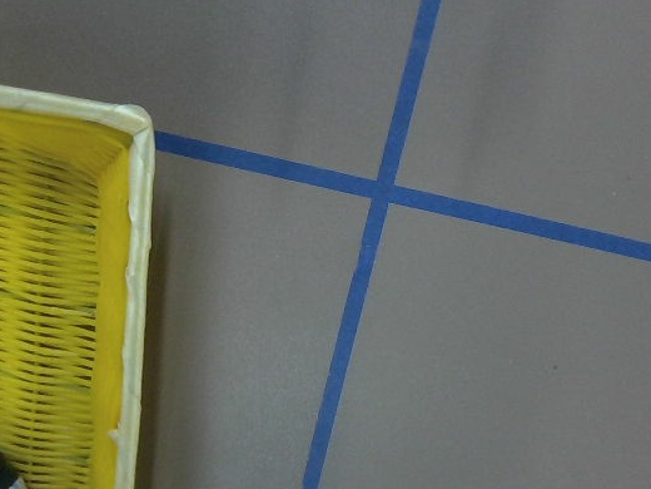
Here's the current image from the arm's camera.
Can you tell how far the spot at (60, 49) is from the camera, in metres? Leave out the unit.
0.305
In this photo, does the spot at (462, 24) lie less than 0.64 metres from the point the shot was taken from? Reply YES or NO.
YES.
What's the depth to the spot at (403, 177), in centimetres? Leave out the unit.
32.3
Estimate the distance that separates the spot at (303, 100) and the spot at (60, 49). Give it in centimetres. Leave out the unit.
12.9
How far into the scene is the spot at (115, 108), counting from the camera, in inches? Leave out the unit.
9.4
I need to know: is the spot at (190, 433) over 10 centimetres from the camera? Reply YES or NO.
YES.
